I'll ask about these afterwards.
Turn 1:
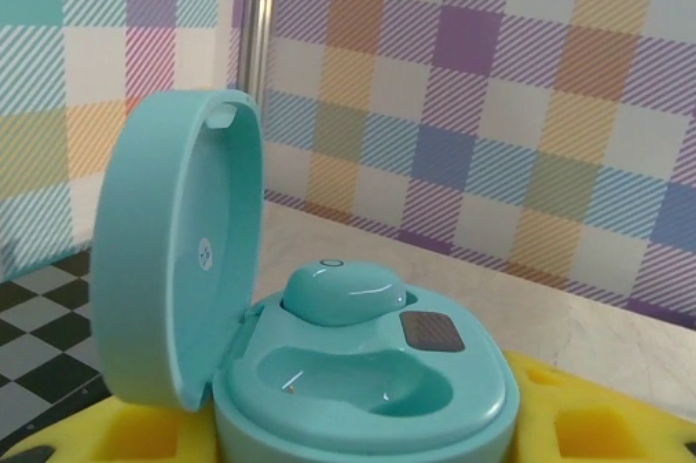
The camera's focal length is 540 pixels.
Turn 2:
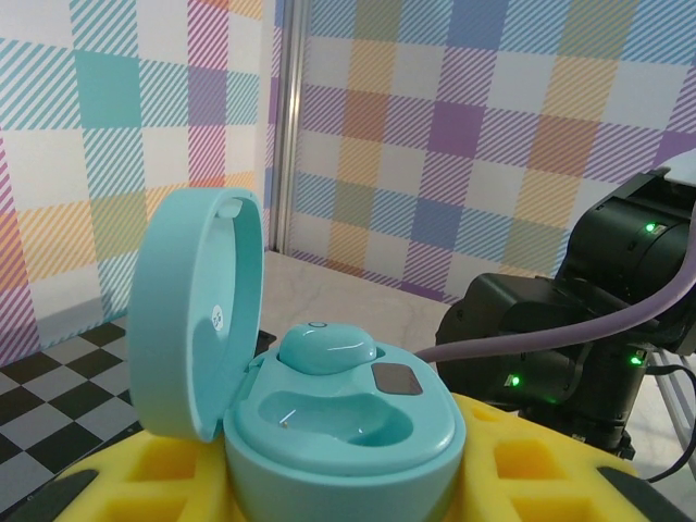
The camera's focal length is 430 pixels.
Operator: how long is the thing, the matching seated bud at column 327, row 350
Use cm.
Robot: about 2.0 cm
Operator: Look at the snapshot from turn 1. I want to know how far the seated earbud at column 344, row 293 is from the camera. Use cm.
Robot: about 8.6 cm
